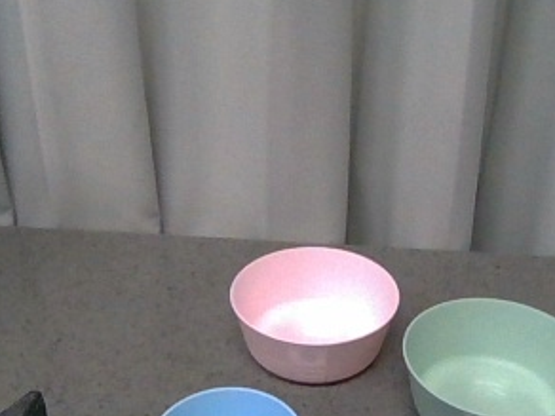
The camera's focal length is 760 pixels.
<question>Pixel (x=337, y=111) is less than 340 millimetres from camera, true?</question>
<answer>no</answer>
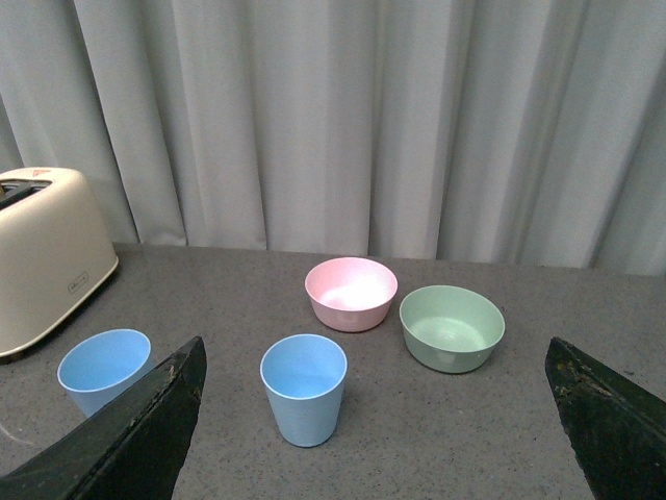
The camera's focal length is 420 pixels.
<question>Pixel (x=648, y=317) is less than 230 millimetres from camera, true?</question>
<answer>no</answer>
